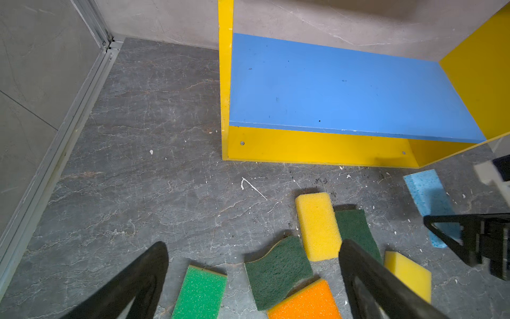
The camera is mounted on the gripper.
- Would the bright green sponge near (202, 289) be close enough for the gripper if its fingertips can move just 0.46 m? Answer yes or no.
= yes
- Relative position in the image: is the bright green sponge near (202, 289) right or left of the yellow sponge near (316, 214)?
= left
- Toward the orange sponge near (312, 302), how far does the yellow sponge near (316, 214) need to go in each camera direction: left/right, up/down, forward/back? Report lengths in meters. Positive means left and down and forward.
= [0.03, 0.12, -0.06]
